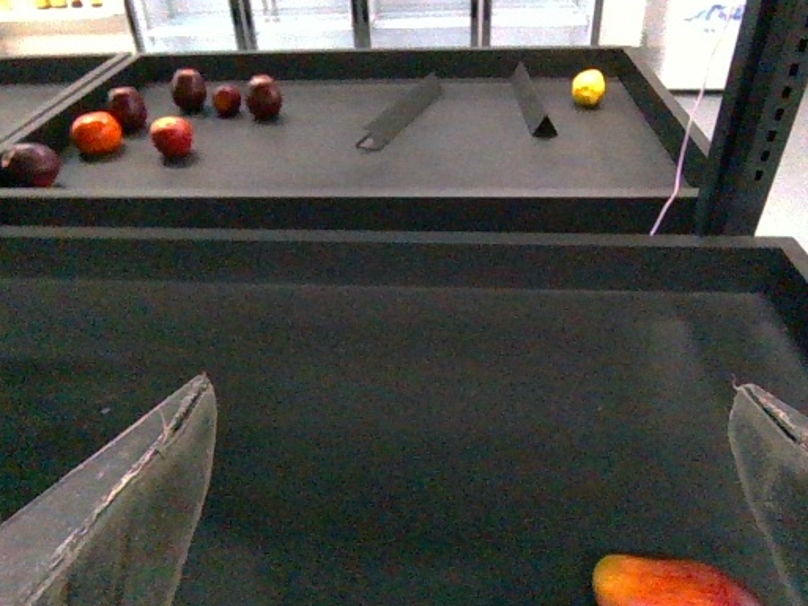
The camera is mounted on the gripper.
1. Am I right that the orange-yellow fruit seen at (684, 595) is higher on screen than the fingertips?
no
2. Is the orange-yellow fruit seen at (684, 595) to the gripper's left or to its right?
right
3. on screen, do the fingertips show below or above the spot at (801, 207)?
below
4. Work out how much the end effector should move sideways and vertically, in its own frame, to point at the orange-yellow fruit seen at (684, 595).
173 millimeters to the right, 343 millimeters down
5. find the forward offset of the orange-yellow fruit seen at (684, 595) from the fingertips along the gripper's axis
181 millimeters
